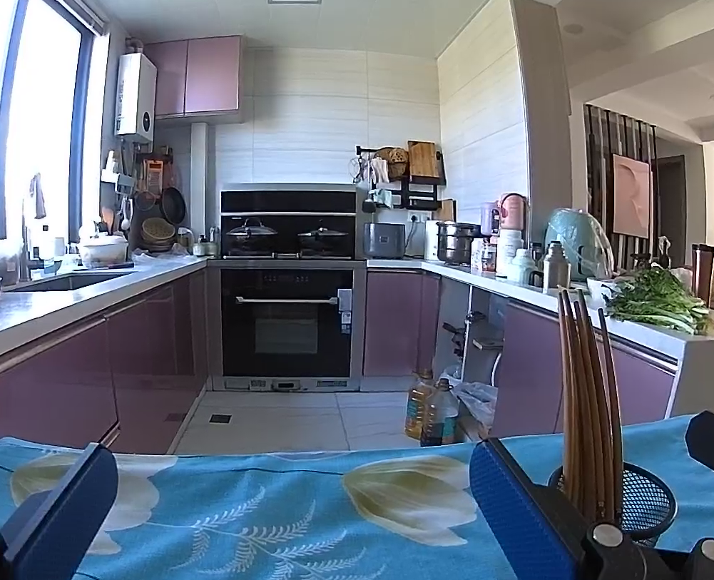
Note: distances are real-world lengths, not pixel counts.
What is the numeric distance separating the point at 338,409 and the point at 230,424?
23.36 inches

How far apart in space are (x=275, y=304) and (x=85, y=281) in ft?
3.768

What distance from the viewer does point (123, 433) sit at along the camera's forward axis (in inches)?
43.24

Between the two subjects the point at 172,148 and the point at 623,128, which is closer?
the point at 172,148

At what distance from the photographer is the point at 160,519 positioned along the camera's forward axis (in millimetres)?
295

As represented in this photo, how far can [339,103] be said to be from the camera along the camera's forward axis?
9.544 ft

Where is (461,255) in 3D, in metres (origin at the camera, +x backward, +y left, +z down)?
(-2.275, -0.551, -0.187)

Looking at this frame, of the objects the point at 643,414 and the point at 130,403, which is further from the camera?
the point at 130,403

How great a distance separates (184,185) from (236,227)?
0.559 metres

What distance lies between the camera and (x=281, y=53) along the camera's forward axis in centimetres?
279.6

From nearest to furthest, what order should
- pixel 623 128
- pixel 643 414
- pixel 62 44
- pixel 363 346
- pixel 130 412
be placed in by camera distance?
pixel 643 414
pixel 130 412
pixel 62 44
pixel 363 346
pixel 623 128

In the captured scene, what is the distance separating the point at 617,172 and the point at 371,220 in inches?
91.44

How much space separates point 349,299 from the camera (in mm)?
2500

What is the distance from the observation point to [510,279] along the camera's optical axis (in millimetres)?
1675

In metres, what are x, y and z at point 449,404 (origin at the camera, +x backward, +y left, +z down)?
(-1.890, -0.423, 0.503)

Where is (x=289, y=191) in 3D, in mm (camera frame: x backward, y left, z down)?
(-2807, 431, -647)

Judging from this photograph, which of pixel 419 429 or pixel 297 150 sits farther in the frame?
pixel 297 150

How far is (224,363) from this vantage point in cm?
246.2

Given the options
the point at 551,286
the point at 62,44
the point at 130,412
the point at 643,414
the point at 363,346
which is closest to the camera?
the point at 643,414

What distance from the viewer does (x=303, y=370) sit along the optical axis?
2.543 m

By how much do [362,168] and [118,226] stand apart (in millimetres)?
1637

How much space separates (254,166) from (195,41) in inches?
38.74

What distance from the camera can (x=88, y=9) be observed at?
5.393 ft
